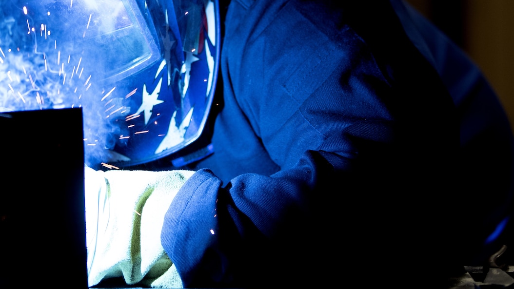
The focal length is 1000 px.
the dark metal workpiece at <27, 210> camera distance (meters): 0.649
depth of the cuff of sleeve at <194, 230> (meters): 0.718
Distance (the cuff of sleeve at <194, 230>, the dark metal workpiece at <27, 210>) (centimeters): 13.6
